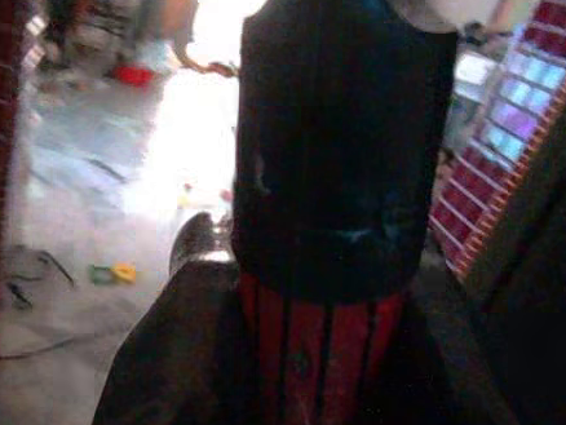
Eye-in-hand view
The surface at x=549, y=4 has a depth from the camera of 102 centimeters.
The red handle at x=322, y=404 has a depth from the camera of 7 centimeters.
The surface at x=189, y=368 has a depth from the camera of 6 centimeters.
